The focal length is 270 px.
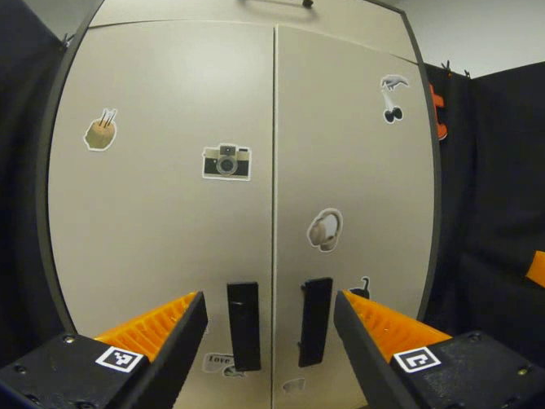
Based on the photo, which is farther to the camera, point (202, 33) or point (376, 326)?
point (202, 33)

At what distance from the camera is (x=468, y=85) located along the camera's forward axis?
88.8cm

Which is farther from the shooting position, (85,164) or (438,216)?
(438,216)

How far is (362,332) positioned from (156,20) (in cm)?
34.3

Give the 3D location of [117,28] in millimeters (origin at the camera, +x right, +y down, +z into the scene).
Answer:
(-170, -208, 180)

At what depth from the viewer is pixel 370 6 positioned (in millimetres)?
251

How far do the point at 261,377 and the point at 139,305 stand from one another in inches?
6.55

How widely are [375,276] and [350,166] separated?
14.3 cm

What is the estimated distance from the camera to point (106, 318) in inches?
7.78

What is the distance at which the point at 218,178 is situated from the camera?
220 mm

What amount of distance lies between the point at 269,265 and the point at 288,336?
0.099m

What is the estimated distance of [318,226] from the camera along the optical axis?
0.810 feet

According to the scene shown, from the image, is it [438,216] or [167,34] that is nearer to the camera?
[167,34]

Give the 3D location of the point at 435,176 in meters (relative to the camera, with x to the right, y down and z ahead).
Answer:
(0.209, -0.036, 0.286)

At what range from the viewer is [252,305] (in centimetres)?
23.3

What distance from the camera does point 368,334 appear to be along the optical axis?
10.0cm

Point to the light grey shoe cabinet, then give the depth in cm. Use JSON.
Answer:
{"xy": [174, 210], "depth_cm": 21.2}

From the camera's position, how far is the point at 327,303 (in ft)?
0.822
